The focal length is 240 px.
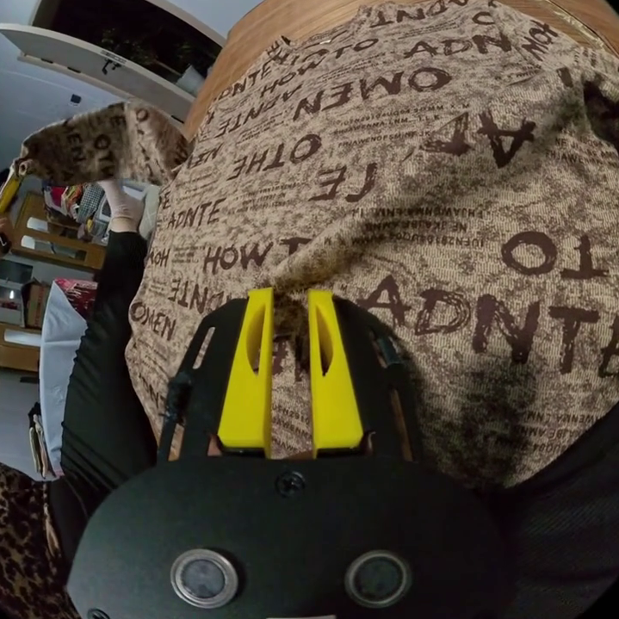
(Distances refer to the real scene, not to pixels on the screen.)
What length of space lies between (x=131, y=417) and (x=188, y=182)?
42.8 centimetres

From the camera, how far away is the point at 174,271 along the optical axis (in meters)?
0.325

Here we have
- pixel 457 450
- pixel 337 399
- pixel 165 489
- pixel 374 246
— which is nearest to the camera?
pixel 165 489

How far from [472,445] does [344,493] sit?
99 millimetres

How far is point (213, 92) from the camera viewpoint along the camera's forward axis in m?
0.420

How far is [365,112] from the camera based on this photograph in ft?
0.554

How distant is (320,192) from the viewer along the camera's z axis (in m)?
0.185

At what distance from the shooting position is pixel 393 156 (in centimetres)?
15.1

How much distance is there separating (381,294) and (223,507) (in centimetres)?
12.9

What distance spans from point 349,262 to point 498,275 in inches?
3.51

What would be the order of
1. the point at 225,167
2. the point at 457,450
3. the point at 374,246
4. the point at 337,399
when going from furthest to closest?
the point at 225,167
the point at 374,246
the point at 457,450
the point at 337,399

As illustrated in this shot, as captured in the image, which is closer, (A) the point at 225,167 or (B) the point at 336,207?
(B) the point at 336,207

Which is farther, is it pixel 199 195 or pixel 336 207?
pixel 199 195

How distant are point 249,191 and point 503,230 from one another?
0.235 m

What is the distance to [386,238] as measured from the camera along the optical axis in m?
0.138

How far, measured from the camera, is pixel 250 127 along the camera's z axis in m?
0.266

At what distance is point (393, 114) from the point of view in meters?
0.153

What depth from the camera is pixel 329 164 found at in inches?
7.23

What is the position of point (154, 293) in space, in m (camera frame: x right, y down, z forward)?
(-0.264, -0.027, 0.363)

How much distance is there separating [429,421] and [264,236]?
194 mm

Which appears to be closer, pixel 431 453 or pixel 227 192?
pixel 431 453

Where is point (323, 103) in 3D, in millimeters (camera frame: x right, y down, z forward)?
(17, -212, 198)

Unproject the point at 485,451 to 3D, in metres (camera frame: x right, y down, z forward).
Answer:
(0.092, 0.073, 0.094)
